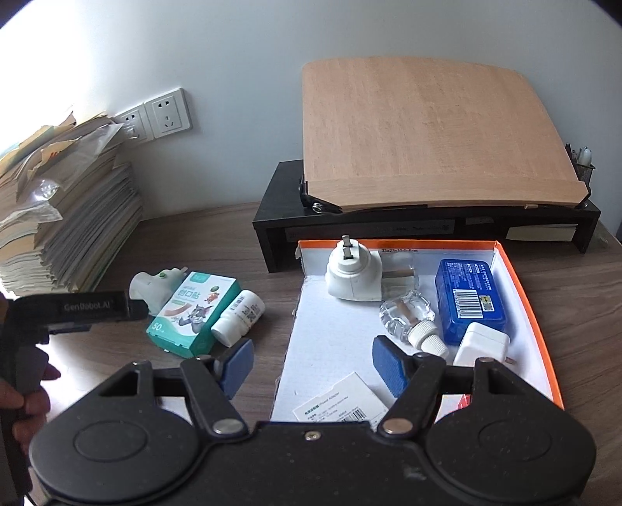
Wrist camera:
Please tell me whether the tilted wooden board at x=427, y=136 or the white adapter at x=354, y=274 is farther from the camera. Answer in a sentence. Between the white adapter at x=354, y=274 and the tilted wooden board at x=427, y=136, the one that lies farther from the camera is the tilted wooden board.
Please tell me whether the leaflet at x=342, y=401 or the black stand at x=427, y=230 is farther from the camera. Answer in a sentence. Between the black stand at x=427, y=230 and the leaflet at x=342, y=401, the one that lies farther from the camera is the black stand.
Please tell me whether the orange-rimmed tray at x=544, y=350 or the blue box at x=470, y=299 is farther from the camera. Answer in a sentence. Between the blue box at x=470, y=299 and the orange-rimmed tray at x=544, y=350, the one that lies farther from the camera is the blue box.
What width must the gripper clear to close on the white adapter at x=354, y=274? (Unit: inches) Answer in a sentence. The white adapter at x=354, y=274 is roughly 2.1in across.
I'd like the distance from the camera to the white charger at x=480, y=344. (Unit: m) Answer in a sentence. From where the picture was taken, the white charger at x=480, y=344 is about 0.194m away.
